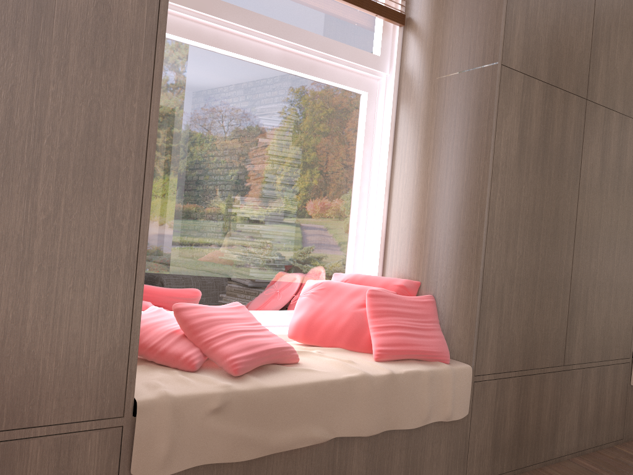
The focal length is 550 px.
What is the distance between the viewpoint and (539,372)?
258 centimetres

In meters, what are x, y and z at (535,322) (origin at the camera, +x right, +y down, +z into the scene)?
(1.01, 0.39, 2.54)

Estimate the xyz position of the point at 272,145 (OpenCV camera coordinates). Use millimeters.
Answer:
(-203, -422, 2518)

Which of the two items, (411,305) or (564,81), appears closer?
(411,305)

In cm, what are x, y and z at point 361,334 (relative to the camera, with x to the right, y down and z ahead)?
(19, 41, 230)

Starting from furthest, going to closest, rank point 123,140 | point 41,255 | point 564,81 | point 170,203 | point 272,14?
1. point 564,81
2. point 272,14
3. point 170,203
4. point 123,140
5. point 41,255

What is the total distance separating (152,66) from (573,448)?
2.68m

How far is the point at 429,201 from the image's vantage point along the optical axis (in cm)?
256

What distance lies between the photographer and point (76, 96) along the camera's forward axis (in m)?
1.36

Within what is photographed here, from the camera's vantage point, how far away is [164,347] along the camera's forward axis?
1813mm

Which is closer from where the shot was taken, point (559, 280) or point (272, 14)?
point (272, 14)

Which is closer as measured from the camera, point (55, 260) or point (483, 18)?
point (55, 260)

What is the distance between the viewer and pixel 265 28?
2.38m

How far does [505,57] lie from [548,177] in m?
0.60

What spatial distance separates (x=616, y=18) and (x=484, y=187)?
135 centimetres

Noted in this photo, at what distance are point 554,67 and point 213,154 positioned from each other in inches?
63.5

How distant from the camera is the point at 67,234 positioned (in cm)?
136

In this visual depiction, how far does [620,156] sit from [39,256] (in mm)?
2835

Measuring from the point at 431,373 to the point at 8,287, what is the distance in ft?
4.94

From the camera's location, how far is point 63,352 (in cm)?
137

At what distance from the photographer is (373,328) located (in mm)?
2279

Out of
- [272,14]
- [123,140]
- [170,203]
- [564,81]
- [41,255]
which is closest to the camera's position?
[41,255]

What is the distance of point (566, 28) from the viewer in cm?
257
